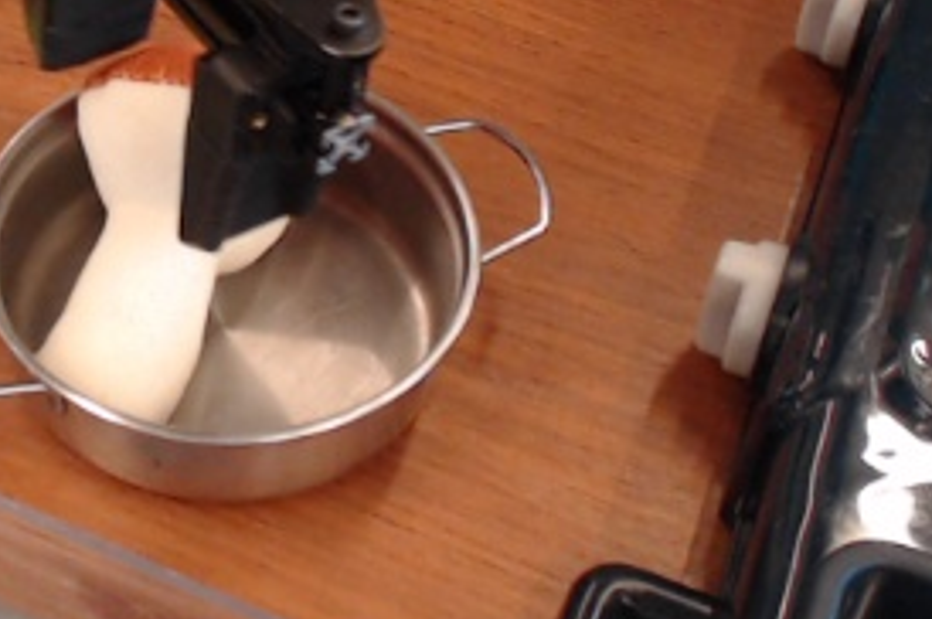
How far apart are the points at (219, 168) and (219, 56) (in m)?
0.022
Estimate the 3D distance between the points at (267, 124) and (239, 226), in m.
0.038
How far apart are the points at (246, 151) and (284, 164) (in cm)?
2.7
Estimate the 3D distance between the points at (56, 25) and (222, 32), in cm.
5.7
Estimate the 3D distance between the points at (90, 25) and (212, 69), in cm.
7.1
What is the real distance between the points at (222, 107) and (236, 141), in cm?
0.7
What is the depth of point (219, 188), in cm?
35.8
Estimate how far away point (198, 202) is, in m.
0.368
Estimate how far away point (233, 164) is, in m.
0.351
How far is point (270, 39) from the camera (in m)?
0.342
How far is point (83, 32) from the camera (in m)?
0.411
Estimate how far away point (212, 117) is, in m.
0.350
